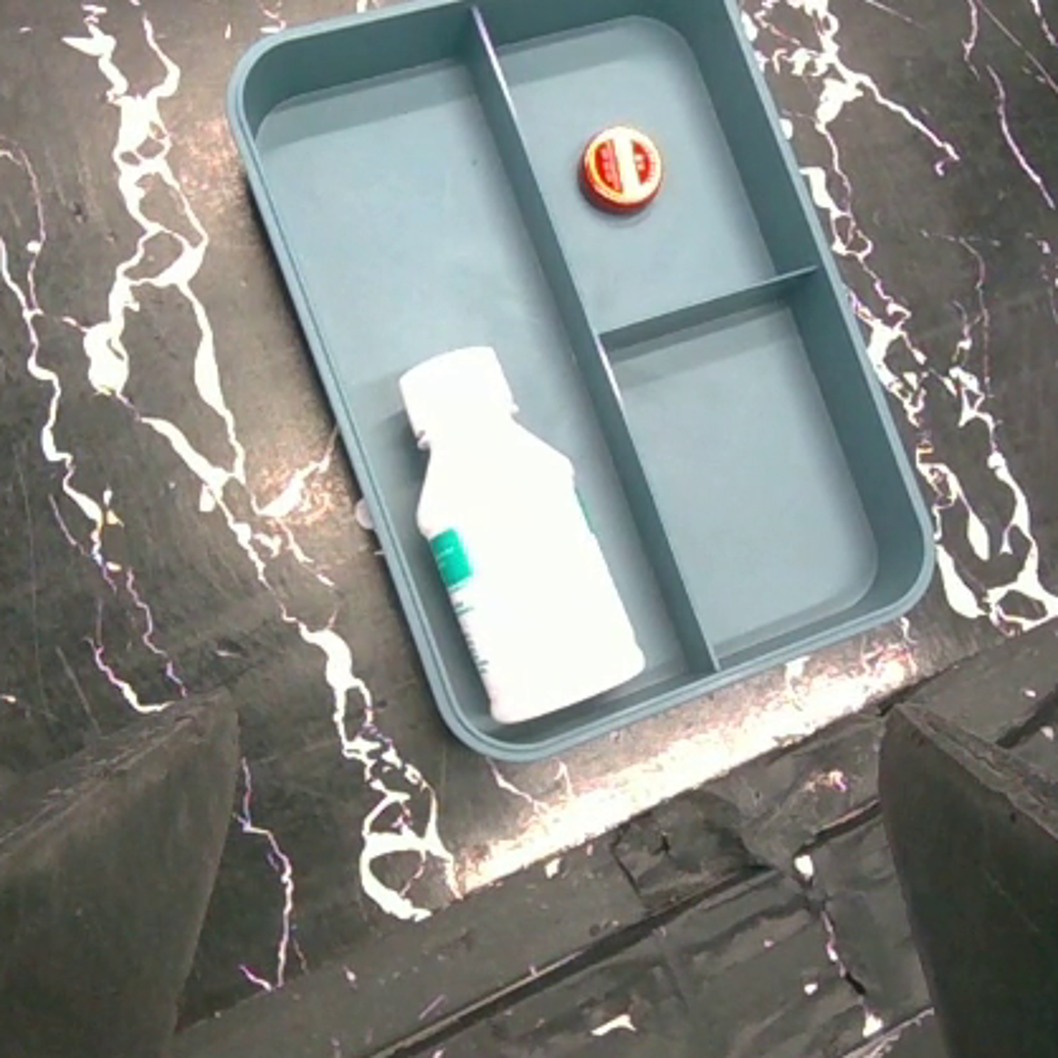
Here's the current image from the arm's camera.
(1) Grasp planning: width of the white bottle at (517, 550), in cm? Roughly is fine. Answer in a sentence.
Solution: The real-world width of the white bottle at (517, 550) is close to 4 cm.
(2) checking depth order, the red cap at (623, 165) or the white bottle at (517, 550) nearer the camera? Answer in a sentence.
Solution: Of the white bottle at (517, 550) and the red cap at (623, 165), the one nearer the lens is the white bottle.
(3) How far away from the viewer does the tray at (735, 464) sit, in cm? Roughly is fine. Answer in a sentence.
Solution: The tray at (735, 464) lies at roughly 35 cm from the camera.
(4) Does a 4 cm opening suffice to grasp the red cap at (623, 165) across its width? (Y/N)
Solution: Y.
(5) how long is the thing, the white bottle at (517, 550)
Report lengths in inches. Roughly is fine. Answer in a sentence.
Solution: Based on the photo, the length of the white bottle at (517, 550) is estimated at 4 in.
